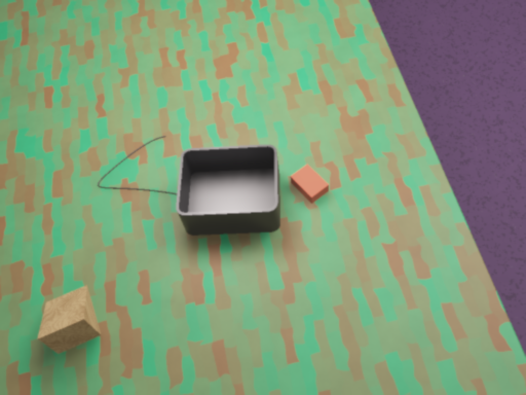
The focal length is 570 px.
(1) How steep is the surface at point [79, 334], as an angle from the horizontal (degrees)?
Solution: 90°
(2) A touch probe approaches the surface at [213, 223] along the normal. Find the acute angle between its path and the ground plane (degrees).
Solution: 0°
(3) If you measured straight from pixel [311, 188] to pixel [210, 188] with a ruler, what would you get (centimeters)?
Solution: 19.3 centimeters
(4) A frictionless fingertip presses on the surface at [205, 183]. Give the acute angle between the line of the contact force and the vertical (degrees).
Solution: 0°
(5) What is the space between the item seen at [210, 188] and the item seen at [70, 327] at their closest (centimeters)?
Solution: 19.6 centimeters
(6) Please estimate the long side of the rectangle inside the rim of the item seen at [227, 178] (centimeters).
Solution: 16.6 centimeters
